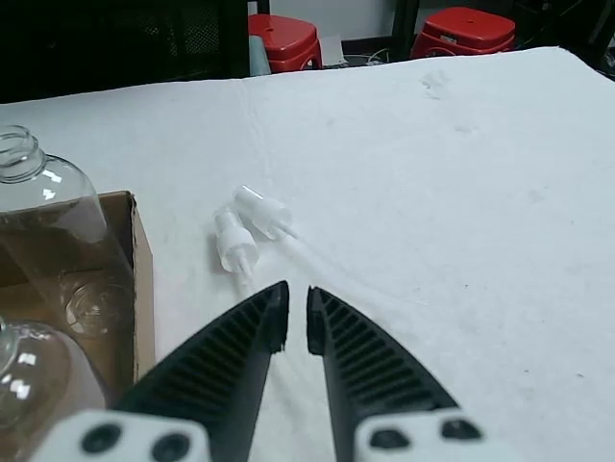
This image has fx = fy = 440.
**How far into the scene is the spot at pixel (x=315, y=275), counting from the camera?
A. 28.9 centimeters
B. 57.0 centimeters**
A.

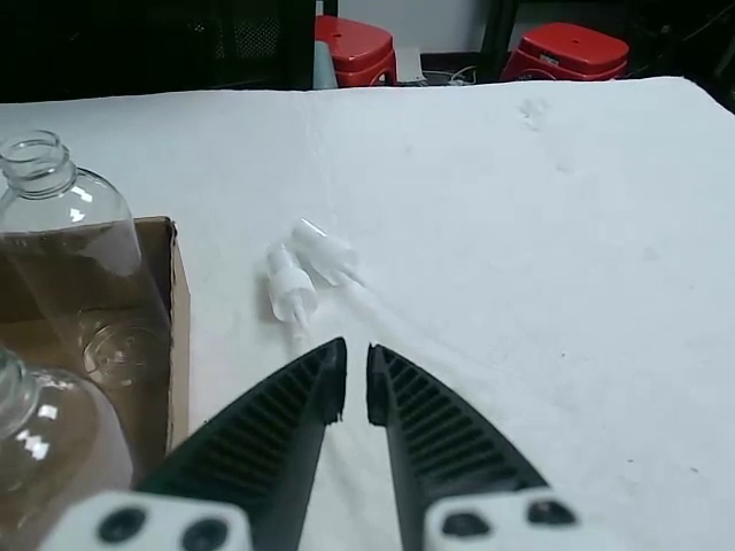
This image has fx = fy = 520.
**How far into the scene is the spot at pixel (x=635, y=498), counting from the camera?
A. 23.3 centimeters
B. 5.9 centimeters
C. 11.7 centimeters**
A.

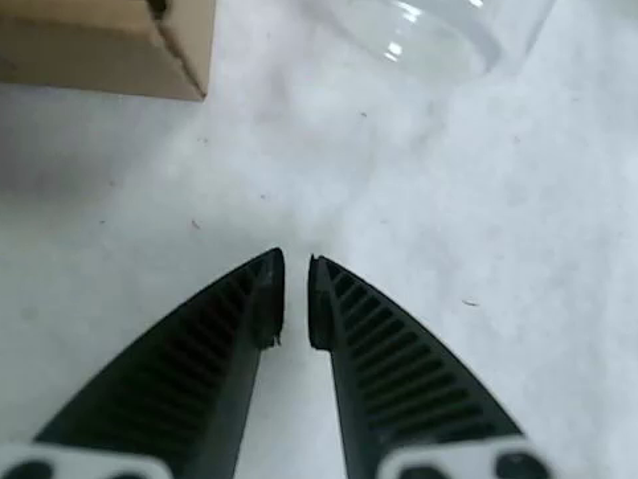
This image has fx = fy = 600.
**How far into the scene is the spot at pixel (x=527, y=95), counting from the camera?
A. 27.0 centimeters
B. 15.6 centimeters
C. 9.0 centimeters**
B.

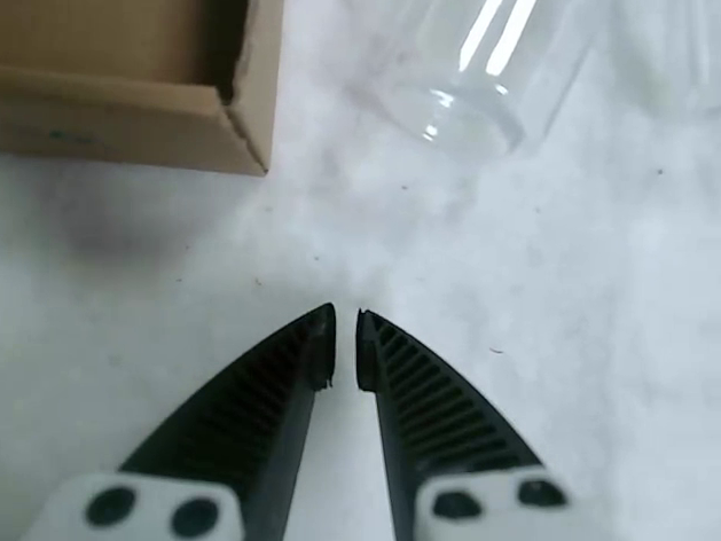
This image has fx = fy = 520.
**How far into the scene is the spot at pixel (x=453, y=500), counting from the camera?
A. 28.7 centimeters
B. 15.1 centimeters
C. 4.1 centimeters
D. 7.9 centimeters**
D.

